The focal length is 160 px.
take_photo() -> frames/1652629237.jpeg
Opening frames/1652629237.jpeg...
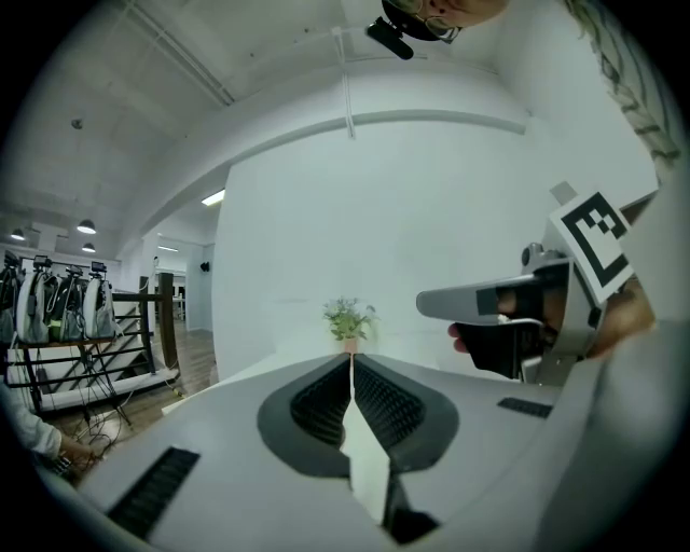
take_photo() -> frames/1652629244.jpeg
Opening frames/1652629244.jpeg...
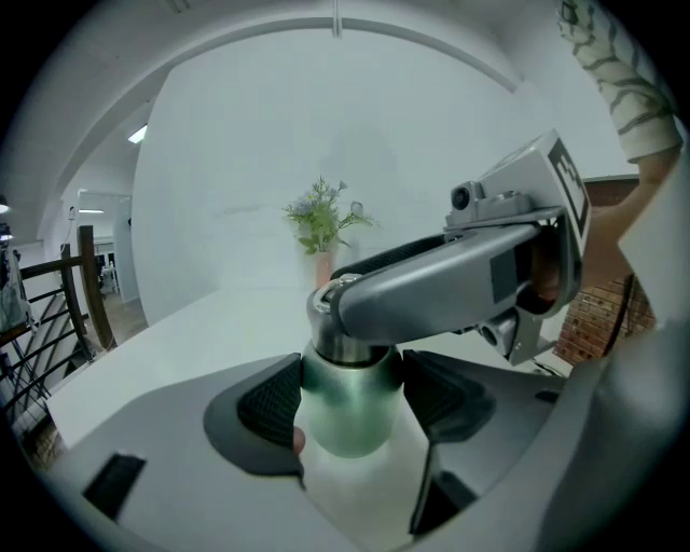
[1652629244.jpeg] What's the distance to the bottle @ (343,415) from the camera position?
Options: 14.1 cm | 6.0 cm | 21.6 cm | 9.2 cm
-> 9.2 cm
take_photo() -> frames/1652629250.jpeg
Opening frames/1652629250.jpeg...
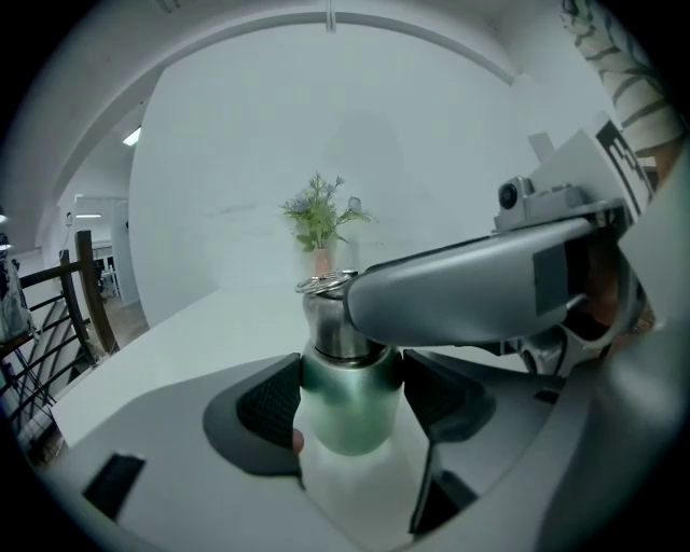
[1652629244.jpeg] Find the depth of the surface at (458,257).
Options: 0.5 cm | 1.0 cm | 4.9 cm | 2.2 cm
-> 4.9 cm
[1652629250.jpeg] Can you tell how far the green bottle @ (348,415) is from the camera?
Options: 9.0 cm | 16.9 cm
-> 9.0 cm
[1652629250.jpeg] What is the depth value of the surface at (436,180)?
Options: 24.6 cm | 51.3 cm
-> 51.3 cm
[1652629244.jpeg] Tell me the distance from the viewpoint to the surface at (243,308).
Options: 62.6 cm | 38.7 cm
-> 38.7 cm
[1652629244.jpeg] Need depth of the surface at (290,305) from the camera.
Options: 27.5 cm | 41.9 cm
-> 41.9 cm
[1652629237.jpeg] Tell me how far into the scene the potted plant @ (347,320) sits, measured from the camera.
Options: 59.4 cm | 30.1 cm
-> 59.4 cm
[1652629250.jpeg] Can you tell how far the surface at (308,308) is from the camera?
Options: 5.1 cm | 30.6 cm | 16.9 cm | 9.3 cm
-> 9.3 cm
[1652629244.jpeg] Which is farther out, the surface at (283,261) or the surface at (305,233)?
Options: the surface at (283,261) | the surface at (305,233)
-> the surface at (283,261)
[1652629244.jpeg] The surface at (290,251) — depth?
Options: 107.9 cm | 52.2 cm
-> 52.2 cm
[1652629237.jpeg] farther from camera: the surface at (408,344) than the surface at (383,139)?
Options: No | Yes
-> No
